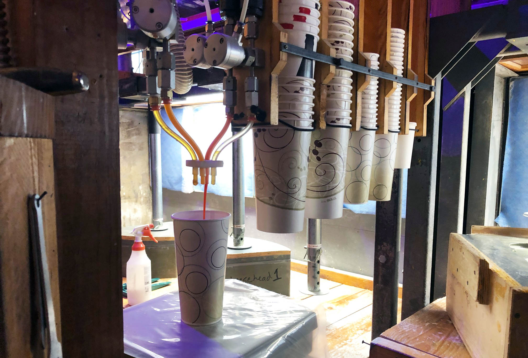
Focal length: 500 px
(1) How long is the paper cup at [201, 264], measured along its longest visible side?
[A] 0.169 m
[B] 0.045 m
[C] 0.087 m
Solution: A
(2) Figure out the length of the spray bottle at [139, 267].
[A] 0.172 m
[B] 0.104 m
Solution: A
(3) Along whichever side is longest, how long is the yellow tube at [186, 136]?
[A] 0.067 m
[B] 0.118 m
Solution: B
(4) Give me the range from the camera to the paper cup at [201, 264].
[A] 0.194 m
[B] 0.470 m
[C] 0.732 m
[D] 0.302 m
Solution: C
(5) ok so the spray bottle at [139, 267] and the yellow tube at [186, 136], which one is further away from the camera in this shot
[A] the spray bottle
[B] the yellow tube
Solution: A
